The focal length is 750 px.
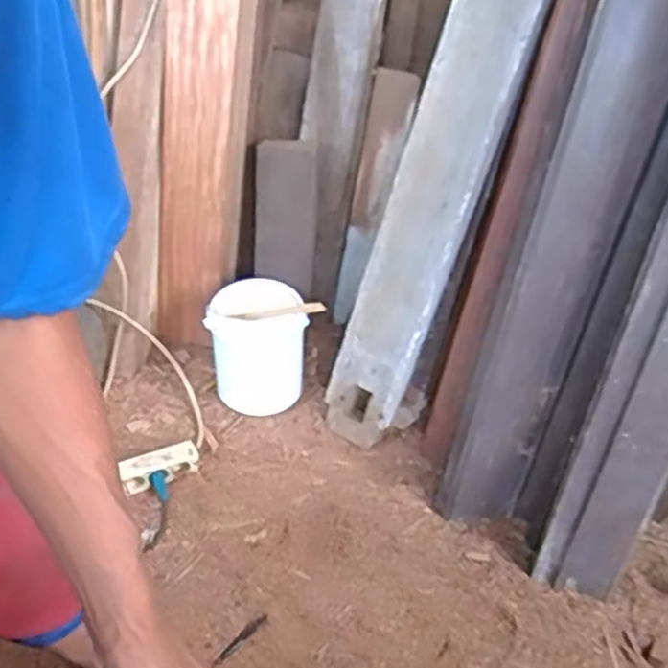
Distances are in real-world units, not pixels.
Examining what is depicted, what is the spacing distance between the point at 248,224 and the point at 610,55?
71.4 centimetres

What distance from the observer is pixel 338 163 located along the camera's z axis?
1.55m

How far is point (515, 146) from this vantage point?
1.19 meters

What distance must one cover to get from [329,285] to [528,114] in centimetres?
61.7

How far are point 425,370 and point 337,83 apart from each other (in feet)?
1.85

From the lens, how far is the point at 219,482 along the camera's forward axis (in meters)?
1.34

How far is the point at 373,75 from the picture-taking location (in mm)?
1502

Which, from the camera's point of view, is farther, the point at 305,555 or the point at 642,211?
the point at 305,555

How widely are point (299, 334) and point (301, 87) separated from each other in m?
0.49

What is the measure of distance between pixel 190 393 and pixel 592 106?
0.85 m

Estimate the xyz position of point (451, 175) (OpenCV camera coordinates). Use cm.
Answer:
(18.5, -25.1, 128.5)

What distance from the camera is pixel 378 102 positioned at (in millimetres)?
1531

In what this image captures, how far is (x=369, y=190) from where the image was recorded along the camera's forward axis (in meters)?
1.60

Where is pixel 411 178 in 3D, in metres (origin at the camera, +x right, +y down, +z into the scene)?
(0.125, -0.256, 1.330)

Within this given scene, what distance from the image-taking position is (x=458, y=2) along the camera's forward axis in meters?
1.23

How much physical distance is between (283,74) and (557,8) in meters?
0.60

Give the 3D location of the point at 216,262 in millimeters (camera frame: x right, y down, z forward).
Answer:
(-238, -137, 1495)

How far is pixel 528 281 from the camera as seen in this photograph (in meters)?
1.17

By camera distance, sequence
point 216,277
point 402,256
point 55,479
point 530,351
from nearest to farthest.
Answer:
point 55,479
point 530,351
point 402,256
point 216,277

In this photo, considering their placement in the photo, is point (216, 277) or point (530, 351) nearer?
point (530, 351)

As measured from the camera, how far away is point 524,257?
1.16 metres

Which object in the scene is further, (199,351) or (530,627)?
(199,351)

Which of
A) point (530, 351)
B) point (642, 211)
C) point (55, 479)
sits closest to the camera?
point (55, 479)
